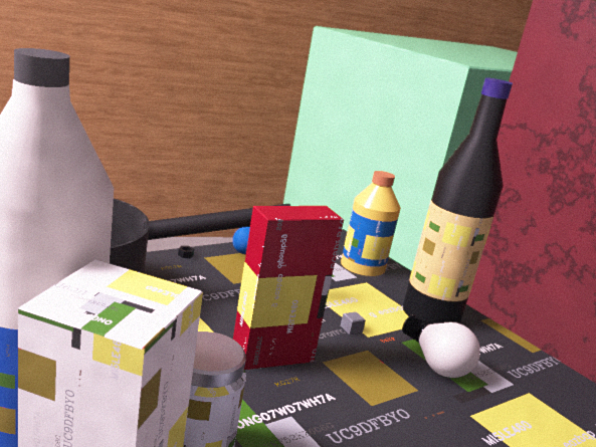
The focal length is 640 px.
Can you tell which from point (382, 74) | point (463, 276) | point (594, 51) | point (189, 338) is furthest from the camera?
point (382, 74)

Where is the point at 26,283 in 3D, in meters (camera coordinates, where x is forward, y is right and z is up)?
(0.366, -0.157, -0.035)

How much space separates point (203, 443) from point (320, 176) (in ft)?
4.658

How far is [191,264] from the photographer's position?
0.852 metres

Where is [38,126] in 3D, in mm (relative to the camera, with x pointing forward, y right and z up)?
(355, -145, 54)

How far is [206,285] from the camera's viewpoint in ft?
2.636

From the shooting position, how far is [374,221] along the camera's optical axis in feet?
2.912

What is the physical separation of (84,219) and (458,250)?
1.665ft

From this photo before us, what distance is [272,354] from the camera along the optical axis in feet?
2.146

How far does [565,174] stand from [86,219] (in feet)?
3.140

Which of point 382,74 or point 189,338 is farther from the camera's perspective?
point 382,74

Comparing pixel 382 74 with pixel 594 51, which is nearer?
pixel 594 51

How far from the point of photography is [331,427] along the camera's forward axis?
0.587 meters

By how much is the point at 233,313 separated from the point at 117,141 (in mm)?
2205

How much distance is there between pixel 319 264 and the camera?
634mm

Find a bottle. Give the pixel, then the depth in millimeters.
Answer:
(372, 227), 891 millimeters

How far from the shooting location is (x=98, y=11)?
8.392 feet

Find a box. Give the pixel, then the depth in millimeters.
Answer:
(285, 283), 625 millimeters

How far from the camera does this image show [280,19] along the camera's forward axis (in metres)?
2.850
